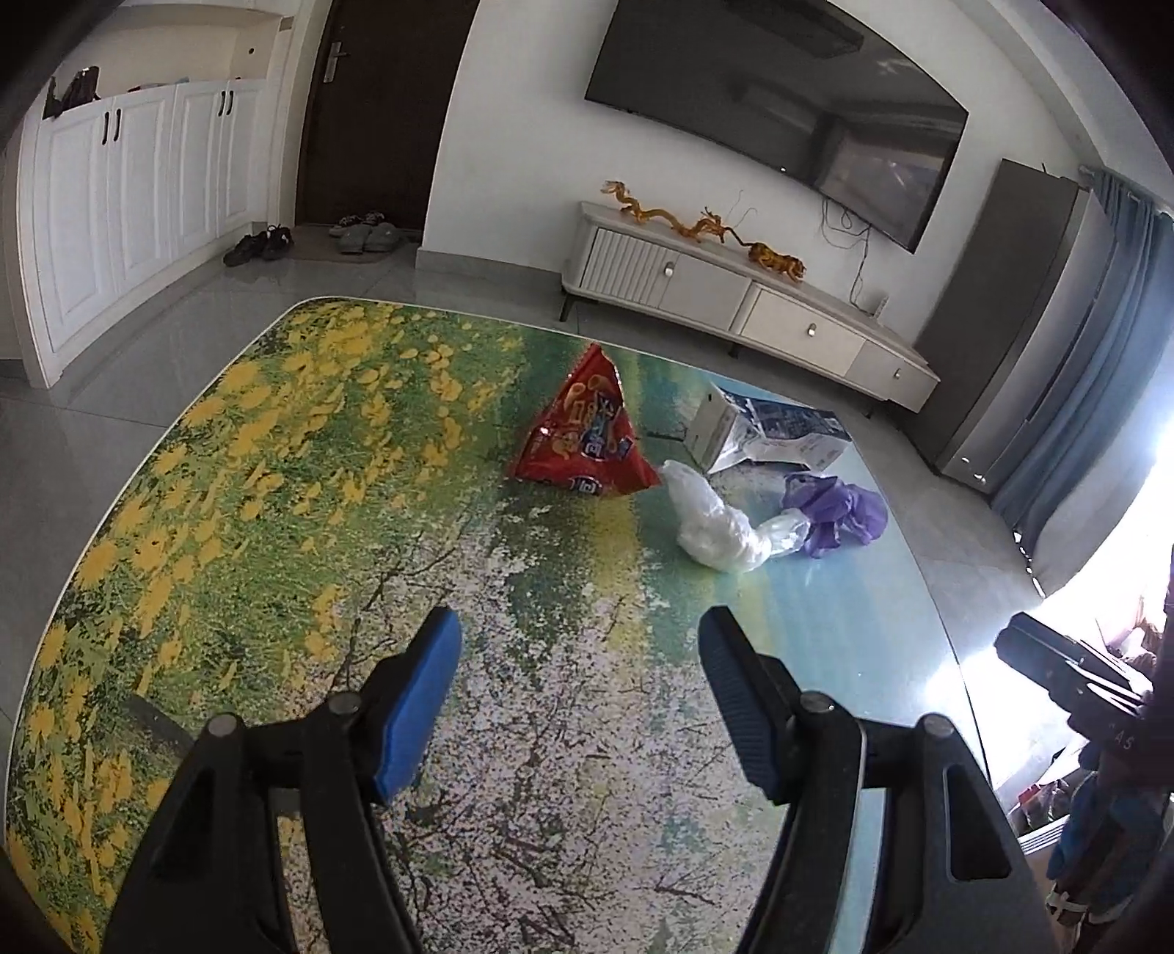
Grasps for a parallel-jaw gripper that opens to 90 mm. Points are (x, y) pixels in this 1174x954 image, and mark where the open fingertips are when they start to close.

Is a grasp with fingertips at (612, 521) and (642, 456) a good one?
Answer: Yes

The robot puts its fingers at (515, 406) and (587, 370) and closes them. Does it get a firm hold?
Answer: No

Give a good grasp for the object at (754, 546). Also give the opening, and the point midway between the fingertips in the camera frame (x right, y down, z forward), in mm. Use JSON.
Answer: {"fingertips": [[654, 537], [663, 487]], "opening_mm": 41, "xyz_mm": [43, 9, 247]}

